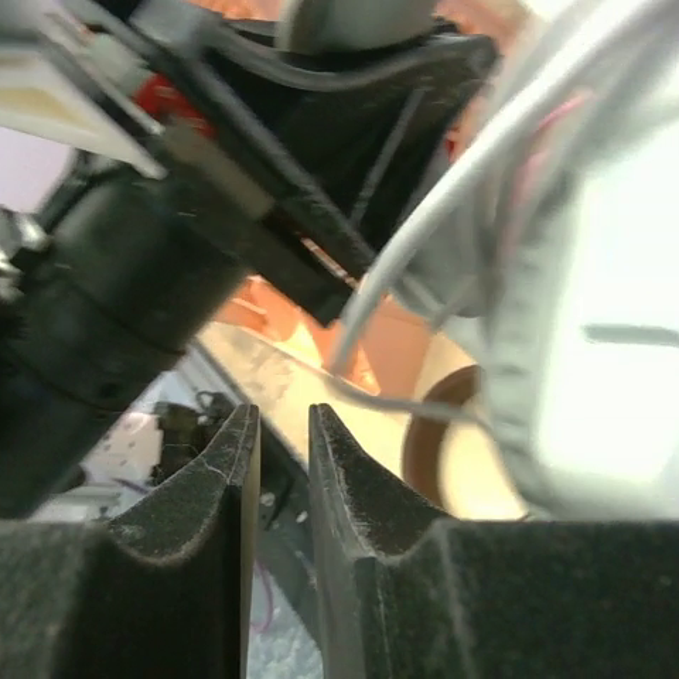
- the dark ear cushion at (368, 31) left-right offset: Right: 0.9 inches.
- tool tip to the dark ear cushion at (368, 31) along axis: 3.3 inches.
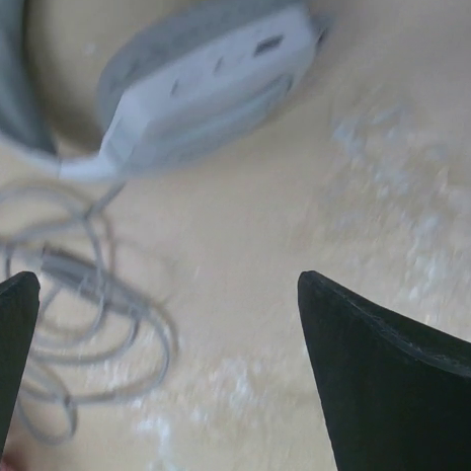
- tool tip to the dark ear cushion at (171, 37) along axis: 4.1 inches.
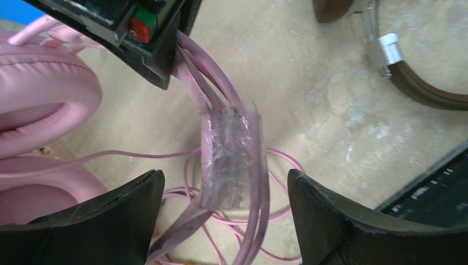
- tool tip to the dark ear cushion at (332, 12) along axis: 5.6 inches.
